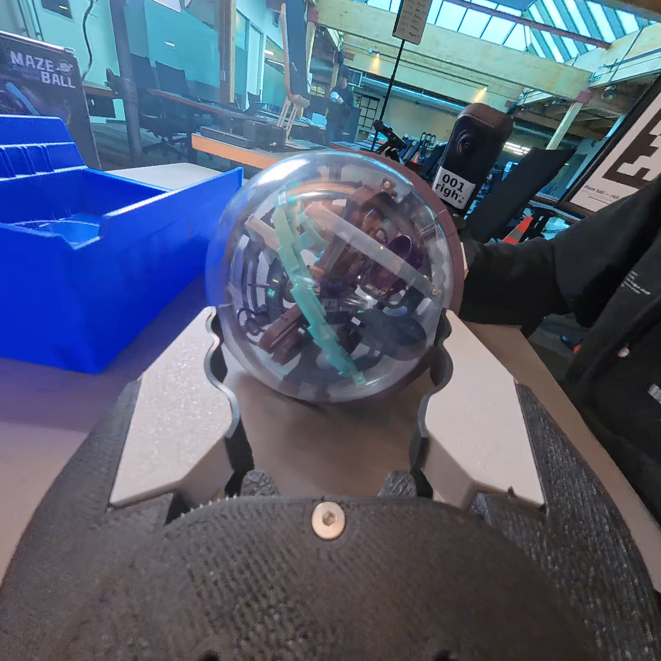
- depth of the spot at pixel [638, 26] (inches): 163.6
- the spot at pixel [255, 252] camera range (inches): 5.3
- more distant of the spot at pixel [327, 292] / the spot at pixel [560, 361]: spot at pixel [560, 361]
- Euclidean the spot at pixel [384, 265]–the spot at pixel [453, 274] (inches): 1.5
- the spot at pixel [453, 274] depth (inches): 5.3
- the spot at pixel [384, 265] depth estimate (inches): 4.9
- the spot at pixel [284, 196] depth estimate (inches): 5.2
